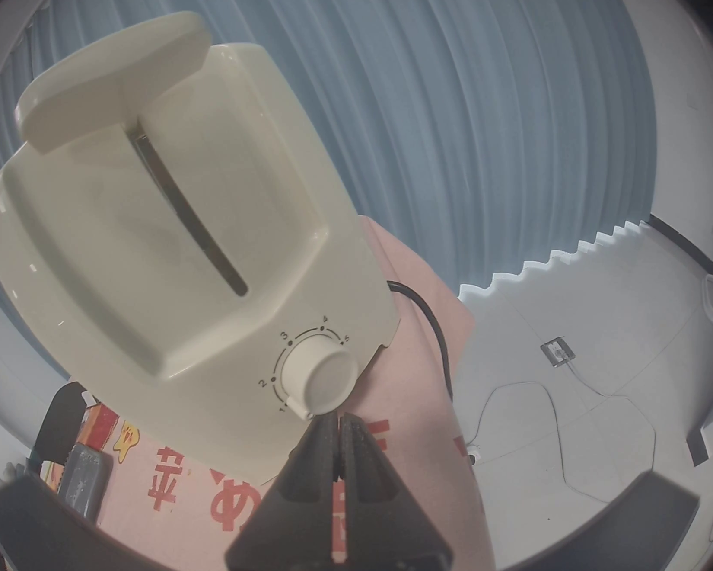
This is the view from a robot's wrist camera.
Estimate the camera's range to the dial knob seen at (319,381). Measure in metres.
0.074 m
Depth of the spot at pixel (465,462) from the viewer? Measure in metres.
0.071 m
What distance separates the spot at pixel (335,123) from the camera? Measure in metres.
0.654 m
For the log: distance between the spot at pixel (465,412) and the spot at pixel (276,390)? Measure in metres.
0.864 m
